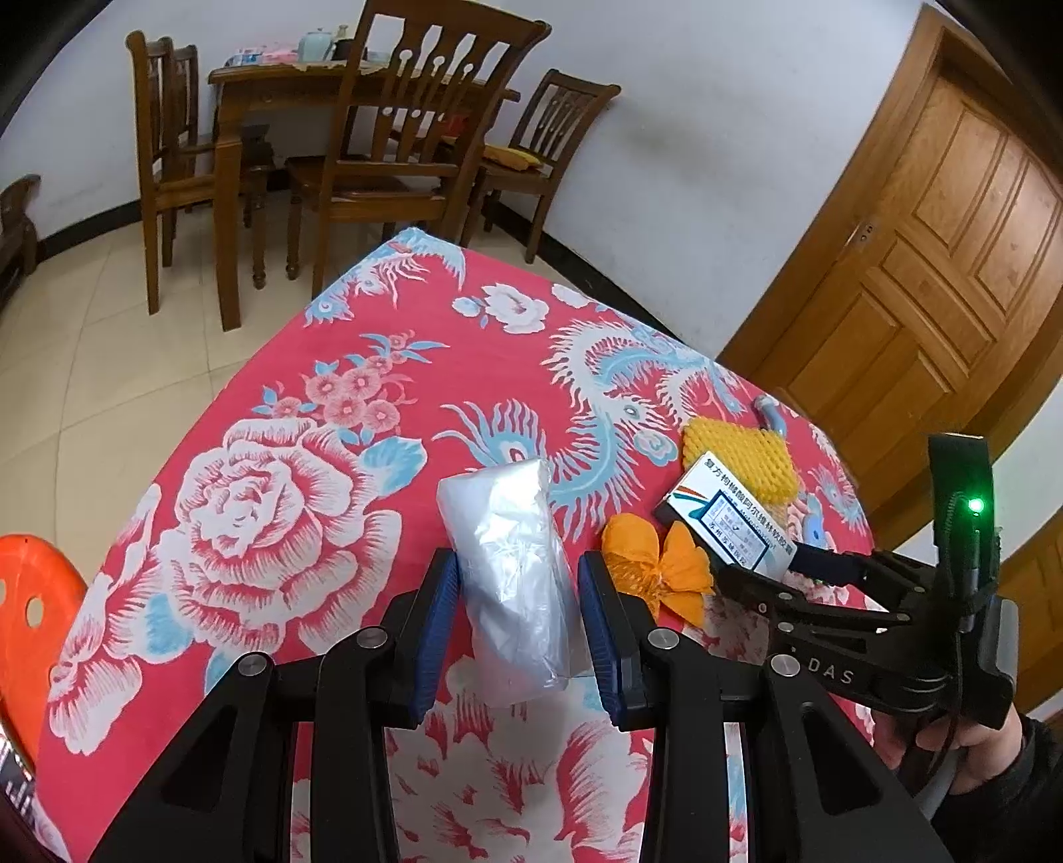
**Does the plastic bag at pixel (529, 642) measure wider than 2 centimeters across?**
yes

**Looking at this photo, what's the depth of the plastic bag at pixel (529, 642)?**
10.7 centimeters

